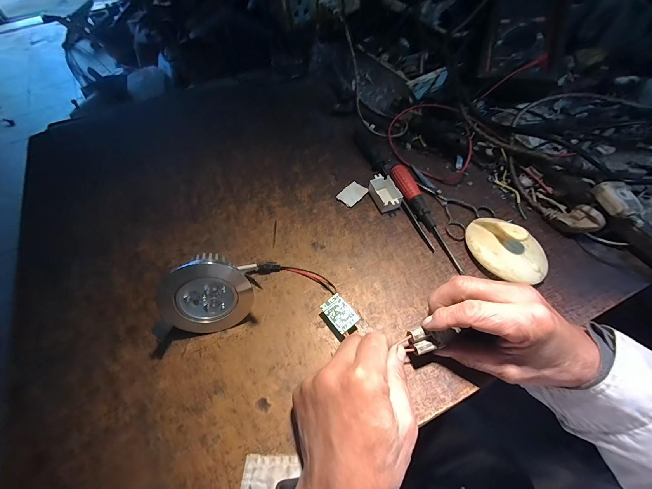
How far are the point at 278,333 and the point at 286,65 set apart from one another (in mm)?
501

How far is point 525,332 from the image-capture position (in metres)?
0.216

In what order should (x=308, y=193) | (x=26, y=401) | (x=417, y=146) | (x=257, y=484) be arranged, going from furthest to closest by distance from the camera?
(x=417, y=146), (x=308, y=193), (x=26, y=401), (x=257, y=484)

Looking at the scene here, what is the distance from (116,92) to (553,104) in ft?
4.962

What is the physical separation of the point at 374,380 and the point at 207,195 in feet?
1.021

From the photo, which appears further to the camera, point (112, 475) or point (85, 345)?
point (85, 345)

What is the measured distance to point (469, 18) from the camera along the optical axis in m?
0.465

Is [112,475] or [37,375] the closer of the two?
[112,475]

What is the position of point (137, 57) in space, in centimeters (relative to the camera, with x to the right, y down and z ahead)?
(-117.8, -117.0, 179.7)

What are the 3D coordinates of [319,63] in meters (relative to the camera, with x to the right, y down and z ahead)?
(-0.011, -0.325, 0.515)

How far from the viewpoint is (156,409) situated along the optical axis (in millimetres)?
253

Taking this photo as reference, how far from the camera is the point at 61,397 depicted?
0.837ft

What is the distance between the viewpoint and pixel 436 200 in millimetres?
384

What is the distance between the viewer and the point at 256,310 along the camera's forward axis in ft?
0.991

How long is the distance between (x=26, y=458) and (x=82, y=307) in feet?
0.413

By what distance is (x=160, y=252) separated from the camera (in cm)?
33.7

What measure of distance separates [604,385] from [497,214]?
0.677 feet

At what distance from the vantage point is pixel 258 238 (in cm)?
35.0

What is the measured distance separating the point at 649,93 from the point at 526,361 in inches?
20.43

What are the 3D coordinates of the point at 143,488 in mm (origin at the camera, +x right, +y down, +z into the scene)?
(-142, 190, 223)

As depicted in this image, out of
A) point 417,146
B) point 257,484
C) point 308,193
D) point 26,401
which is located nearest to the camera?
point 257,484

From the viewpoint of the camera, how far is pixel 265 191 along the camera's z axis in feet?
1.284

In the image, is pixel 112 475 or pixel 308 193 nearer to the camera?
pixel 112 475
